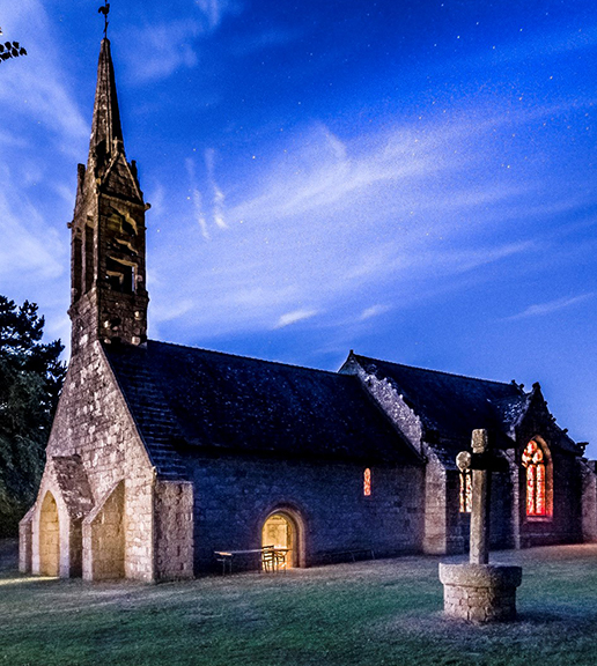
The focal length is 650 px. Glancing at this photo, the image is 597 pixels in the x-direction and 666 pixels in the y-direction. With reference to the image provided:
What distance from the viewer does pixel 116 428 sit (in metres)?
20.6

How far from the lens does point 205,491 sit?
20292 mm

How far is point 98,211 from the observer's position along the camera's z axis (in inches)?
917

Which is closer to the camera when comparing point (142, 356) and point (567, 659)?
point (567, 659)

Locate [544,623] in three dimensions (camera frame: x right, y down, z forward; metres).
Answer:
(3.99, 4.73, 10.51)

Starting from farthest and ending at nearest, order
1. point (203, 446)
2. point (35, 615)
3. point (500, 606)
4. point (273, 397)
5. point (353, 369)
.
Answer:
1. point (353, 369)
2. point (273, 397)
3. point (203, 446)
4. point (35, 615)
5. point (500, 606)

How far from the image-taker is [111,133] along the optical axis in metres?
24.8

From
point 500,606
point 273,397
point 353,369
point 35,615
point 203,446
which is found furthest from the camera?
point 353,369

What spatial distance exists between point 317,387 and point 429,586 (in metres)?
13.4

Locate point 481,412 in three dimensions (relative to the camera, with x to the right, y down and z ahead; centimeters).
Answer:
(920, 399, 3252)

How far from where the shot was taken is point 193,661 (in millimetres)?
8588

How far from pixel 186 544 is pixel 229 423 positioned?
4803 millimetres

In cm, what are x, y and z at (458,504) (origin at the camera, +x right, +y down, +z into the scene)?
(658, 706, 2658)

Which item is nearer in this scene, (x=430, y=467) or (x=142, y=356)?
(x=142, y=356)

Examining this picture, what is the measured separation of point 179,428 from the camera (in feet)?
67.4

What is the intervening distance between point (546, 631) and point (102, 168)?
20708mm

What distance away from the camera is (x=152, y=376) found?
22.0 m

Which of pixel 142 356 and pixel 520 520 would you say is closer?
pixel 142 356

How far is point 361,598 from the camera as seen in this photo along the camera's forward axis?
1389 centimetres

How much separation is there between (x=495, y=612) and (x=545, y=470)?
23.6 meters

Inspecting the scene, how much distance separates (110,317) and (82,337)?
5.17ft

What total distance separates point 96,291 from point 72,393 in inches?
163

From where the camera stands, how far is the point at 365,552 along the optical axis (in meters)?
24.2
